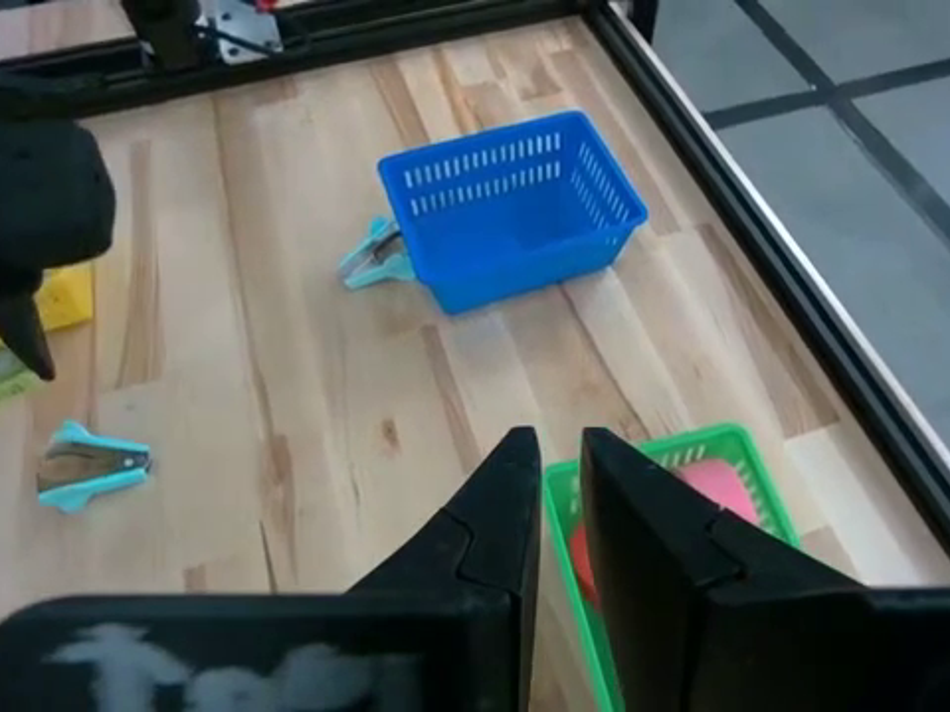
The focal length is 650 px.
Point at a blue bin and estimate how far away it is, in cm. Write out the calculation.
Location: (517, 204)
Edge pixels: (493, 128), (542, 285)
Span in the image = √((542 − 493)² + (285 − 128)²) = 164 px
Actual span ≈ 12.0 cm
Distance from the camera = focal length × actual span ÷ span in the image = 650 × 12.0 ÷ 164 = 47.6 cm
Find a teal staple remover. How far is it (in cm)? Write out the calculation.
Location: (94, 465)
Edge pixels: (81, 509), (105, 437)
Span in the image = √((105 − 81)² + (509 − 437)²) = 76 px
Actual span ≈ 4.3 cm
Distance from the camera = focal length × actual span ÷ span in the image = 650 × 4.3 ÷ 76 = 36.8 cm
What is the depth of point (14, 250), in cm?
22.9
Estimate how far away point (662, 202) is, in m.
0.499
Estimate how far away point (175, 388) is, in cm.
41.3
